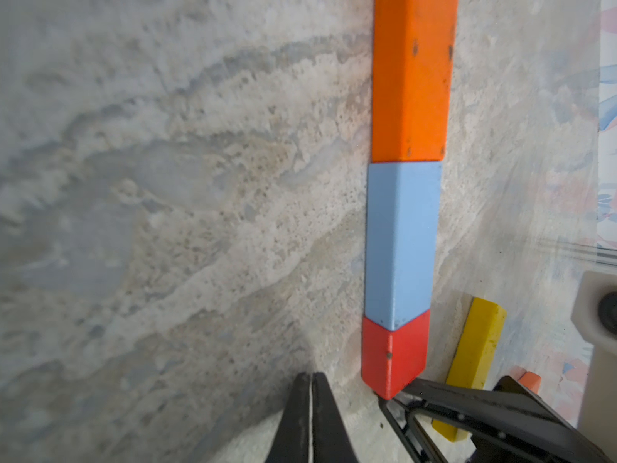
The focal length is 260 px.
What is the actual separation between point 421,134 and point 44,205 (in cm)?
10.3

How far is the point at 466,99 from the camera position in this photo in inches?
5.28

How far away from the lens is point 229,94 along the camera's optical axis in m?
0.066

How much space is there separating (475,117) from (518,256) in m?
0.155

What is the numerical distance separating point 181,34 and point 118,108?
0.021m

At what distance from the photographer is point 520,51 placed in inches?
6.49

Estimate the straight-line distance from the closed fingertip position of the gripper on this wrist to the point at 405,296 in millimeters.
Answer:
47

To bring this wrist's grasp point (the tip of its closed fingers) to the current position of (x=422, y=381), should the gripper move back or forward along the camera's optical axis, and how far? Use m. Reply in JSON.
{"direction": "forward", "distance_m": 0.030}

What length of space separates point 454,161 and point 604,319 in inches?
3.74

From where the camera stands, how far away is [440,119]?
0.097 metres

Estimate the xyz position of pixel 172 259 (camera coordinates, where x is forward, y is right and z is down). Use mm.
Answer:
(64, -33, 6)

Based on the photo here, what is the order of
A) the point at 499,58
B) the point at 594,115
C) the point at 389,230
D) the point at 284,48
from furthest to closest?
1. the point at 594,115
2. the point at 499,58
3. the point at 389,230
4. the point at 284,48

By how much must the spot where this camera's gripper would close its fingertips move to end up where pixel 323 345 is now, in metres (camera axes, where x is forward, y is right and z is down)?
(0.005, 0.005, -0.010)

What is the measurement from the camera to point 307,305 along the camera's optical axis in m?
0.092

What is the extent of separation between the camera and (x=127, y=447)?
0.065 m

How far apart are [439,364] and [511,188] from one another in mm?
133

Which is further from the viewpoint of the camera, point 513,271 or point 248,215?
point 513,271

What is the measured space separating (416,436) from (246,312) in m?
0.102

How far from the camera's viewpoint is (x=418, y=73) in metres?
0.086

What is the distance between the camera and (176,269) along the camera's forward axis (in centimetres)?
6.5

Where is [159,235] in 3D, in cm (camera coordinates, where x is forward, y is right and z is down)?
(6.1, -3.5, 0.1)

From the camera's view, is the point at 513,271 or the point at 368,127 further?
the point at 513,271

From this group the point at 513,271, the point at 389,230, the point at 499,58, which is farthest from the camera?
the point at 513,271

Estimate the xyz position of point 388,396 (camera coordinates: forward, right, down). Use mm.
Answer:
(107, 34, 64)

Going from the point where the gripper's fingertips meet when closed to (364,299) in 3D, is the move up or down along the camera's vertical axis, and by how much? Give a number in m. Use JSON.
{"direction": "up", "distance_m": 0.024}

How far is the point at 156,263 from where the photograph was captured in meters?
0.062

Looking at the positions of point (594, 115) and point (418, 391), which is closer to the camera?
point (418, 391)
